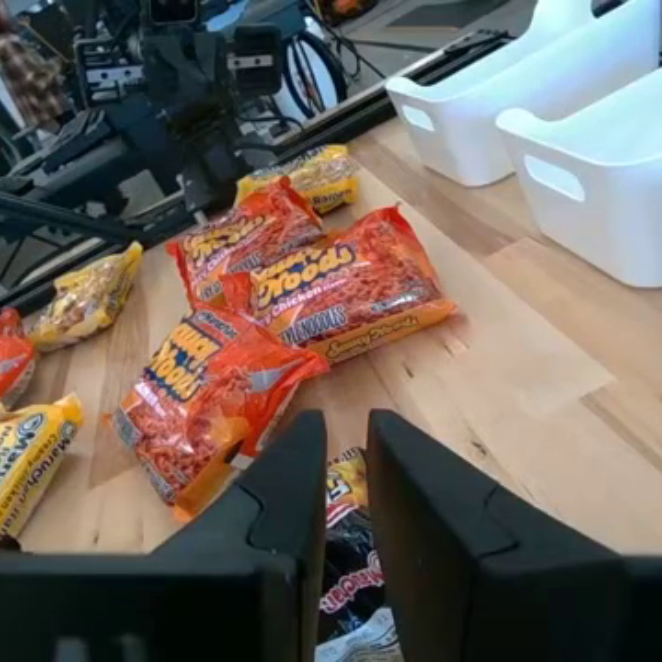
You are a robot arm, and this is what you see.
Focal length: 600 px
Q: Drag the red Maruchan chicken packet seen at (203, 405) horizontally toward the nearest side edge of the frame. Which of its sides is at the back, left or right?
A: Right
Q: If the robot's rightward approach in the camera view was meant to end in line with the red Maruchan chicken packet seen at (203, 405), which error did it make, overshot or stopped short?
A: Overshot
